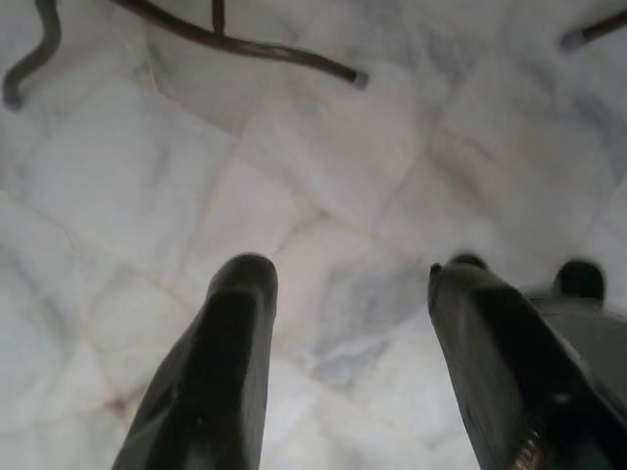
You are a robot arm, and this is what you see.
* **viewer distance to point (377, 199) (centimetres):** 65.5
* **point (340, 134) camera range (centimetres):** 66.4
* **point (465, 33) range from camera (centimetres):** 64.3
* **est. distance point (340, 134) to point (147, 259) (centimetres):** 40.1
* **depth of point (326, 96) (centimetres):** 66.7
* **point (100, 73) / point (465, 33) distance (centimetres):** 68.3
* **est. distance point (326, 96) to point (377, 199) (centimetres):** 19.3
* **farther object (point (498, 35) | point (100, 73)):** point (100, 73)
